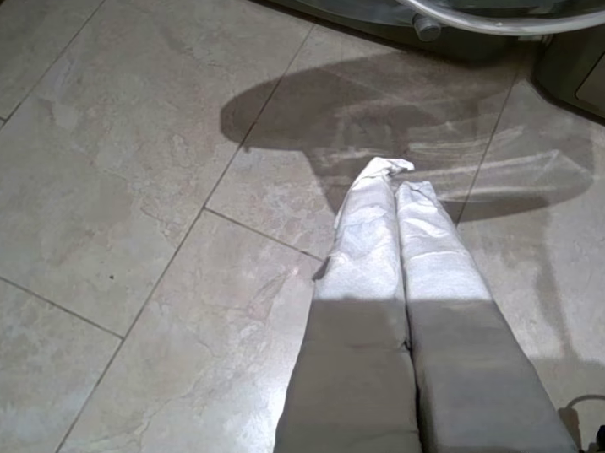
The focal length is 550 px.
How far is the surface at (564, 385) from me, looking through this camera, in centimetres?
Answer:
About 70.6 cm
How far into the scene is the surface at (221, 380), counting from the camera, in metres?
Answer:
About 0.739 m
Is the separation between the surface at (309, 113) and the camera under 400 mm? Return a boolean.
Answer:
False
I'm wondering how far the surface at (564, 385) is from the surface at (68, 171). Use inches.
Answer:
About 30.3 in
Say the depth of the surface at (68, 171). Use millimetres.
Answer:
About 859 mm
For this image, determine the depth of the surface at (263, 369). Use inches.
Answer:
About 29.2 in
